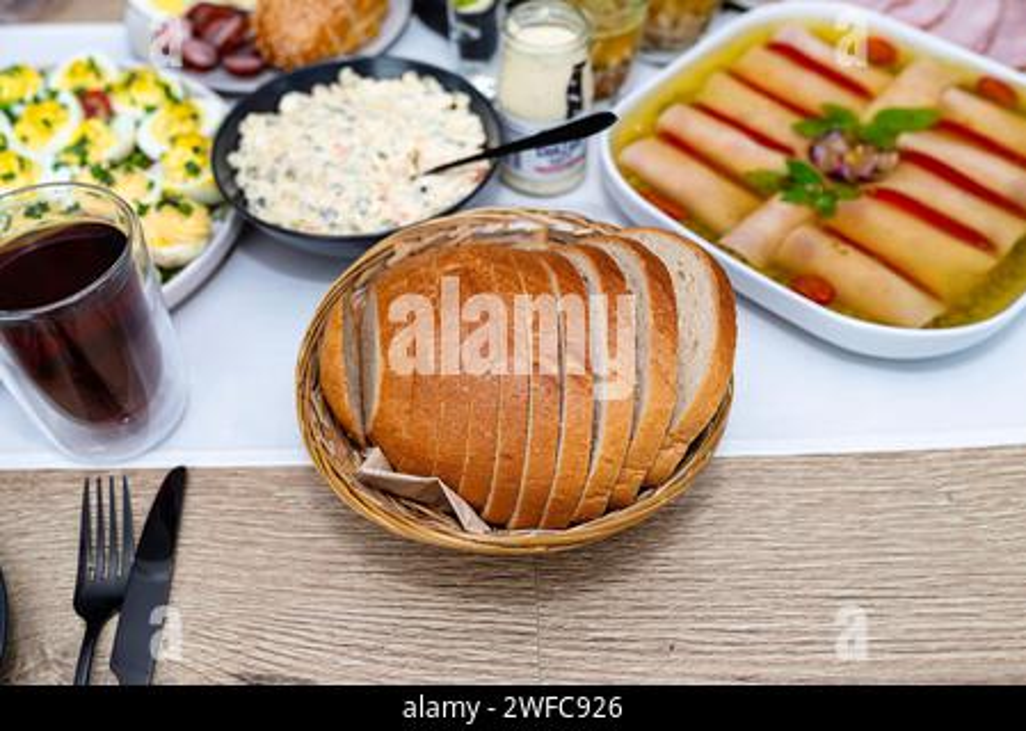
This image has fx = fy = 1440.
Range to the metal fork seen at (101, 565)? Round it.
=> about 80cm
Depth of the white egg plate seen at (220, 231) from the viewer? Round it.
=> about 97cm
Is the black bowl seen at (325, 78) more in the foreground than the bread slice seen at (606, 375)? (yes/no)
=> no
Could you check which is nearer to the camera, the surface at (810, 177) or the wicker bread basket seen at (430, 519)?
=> the wicker bread basket seen at (430, 519)
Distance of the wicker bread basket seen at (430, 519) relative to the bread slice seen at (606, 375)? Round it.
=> about 13cm
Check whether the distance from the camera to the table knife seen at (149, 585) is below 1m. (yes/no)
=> yes
